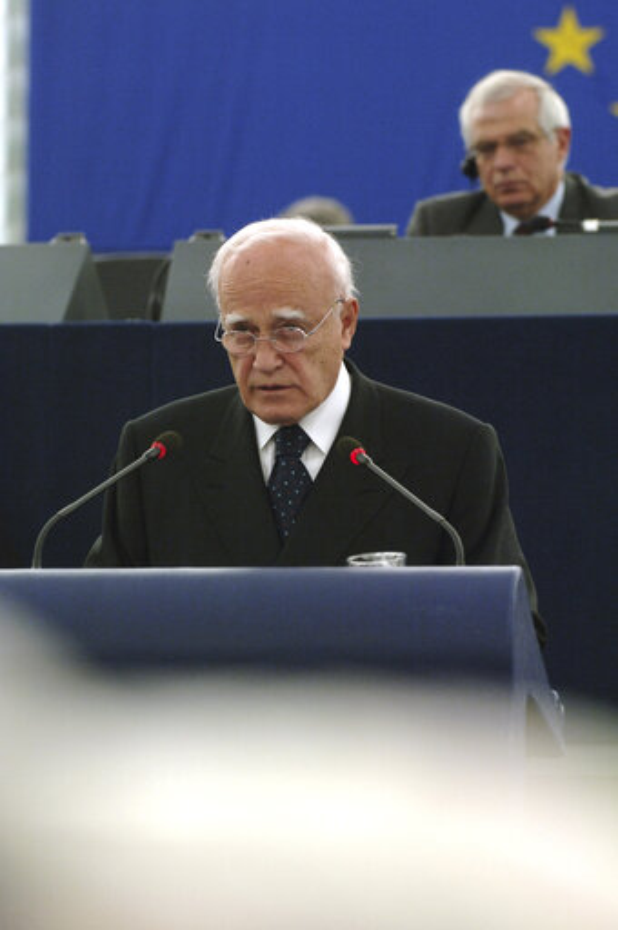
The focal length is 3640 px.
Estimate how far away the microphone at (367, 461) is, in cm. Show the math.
Edges: (343, 437), (464, 557)
Actual size parallel to the image plane: about 22.8 cm
Size in pixels = sqrt((464 - 343)^2 + (557 - 437)^2) = 170 px
Depth = focal length * actual size / size in pixels = 3640 * 22.8 / 170 = 488.2 cm
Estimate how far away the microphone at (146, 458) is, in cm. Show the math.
Edges: (31, 557), (174, 432)
Actual size parallel to the image plane: about 26.5 cm
Size in pixels = sqrt((174 - 31)^2 + (557 - 432)^2) = 190 px
Depth = focal length * actual size / size in pixels = 3640 * 26.5 / 190 = 507.7 cm
